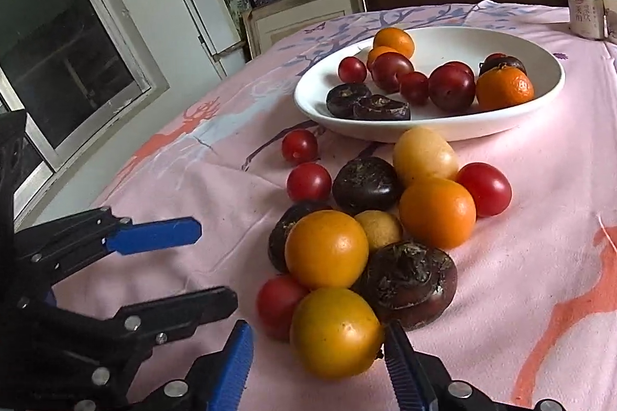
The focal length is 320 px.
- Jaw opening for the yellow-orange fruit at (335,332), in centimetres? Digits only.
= 3.3
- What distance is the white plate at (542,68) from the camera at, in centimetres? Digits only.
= 21.2
